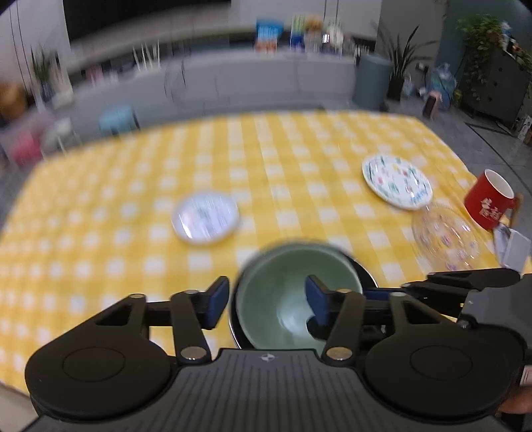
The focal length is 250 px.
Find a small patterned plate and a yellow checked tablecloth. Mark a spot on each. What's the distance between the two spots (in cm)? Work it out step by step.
Small patterned plate: pixel (205, 218), depth ≈ 35.6 cm
Yellow checked tablecloth: pixel (133, 213), depth ≈ 36.5 cm
Offset in the image plane ≈ 12.8 cm
Depth offset = 36.5 - 35.6 = 0.9 cm
Total distance = √(offset in the image plane² + depth offset²) = √(12.8² + 0.9²) = 12.8 cm
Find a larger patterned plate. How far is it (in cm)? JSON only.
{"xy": [397, 181], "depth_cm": 41.6}
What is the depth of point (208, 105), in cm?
150.5
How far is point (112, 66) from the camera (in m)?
1.315
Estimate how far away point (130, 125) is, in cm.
123.3
